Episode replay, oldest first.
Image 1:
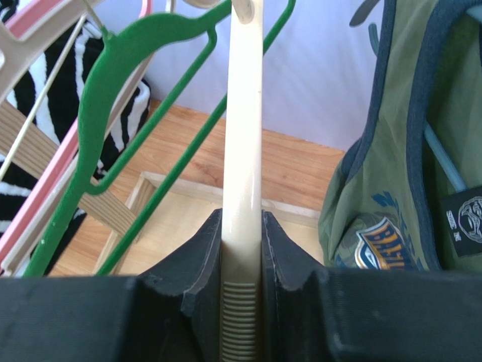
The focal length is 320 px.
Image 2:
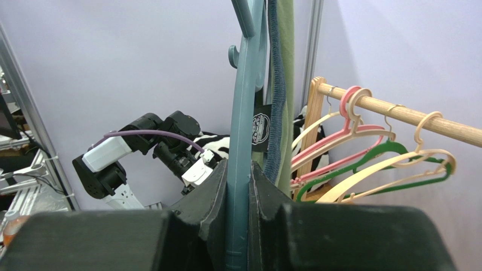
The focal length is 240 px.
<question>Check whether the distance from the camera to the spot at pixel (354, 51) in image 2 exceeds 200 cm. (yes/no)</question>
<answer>No.</answer>
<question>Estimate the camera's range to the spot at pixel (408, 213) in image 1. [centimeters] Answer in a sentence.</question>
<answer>Measured from the camera, the spot at pixel (408, 213) in image 1 is 29.7 cm away.</answer>
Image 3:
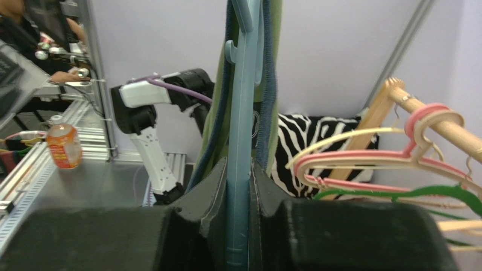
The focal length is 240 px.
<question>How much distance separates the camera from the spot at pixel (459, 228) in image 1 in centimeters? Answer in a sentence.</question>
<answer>The scene depth at the spot at pixel (459, 228) in image 1 is 19.5 cm.</answer>
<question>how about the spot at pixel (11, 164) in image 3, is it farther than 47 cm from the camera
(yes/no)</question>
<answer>Yes.</answer>
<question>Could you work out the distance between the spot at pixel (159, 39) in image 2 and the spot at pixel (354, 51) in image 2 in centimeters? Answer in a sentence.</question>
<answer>The distance of the spot at pixel (159, 39) in image 2 from the spot at pixel (354, 51) in image 2 is about 69.2 cm.</answer>
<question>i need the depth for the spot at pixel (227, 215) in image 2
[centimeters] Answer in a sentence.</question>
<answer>The distance from the camera to the spot at pixel (227, 215) in image 2 is 10.6 cm.</answer>
